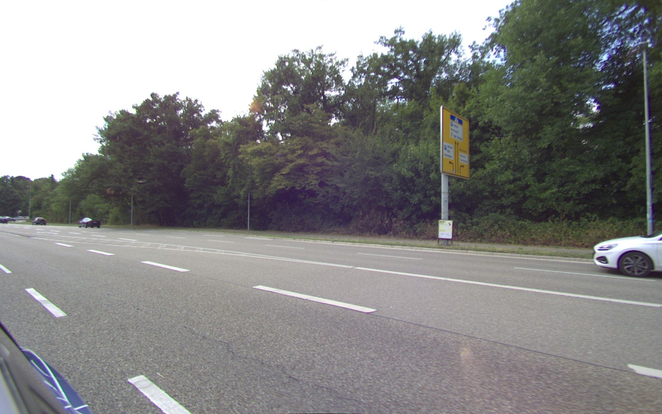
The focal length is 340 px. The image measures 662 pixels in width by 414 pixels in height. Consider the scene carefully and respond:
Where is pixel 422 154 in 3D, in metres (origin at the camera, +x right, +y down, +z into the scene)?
(6.15, -3.18, 21.98)

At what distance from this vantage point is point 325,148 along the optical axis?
29888 mm

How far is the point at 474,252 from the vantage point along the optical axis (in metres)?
14.1

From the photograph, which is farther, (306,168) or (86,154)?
(86,154)

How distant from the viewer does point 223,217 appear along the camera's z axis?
4447 cm

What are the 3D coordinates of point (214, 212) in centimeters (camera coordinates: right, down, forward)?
(-1422, 79, 4378)

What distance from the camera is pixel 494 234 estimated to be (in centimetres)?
1908

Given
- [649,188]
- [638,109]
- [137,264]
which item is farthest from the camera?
[638,109]

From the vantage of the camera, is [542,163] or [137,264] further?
[542,163]

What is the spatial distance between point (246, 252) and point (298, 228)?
16.5m

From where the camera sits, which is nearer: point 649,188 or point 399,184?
point 649,188

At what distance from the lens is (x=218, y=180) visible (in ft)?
140

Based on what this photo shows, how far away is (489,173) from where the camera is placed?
20676mm

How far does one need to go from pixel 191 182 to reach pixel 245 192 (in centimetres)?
1358

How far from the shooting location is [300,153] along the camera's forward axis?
28407 millimetres

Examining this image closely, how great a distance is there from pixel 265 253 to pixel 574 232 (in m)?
14.5

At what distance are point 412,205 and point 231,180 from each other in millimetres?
25763

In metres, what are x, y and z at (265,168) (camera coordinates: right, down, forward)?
(-5.11, -3.09, 29.18)

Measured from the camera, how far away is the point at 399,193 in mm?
23093

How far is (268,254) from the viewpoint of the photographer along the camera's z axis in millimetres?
14364

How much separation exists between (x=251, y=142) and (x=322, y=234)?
483 inches

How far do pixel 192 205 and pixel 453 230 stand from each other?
127ft

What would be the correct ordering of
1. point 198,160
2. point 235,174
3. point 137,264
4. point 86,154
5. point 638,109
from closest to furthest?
point 137,264 < point 638,109 < point 235,174 < point 198,160 < point 86,154
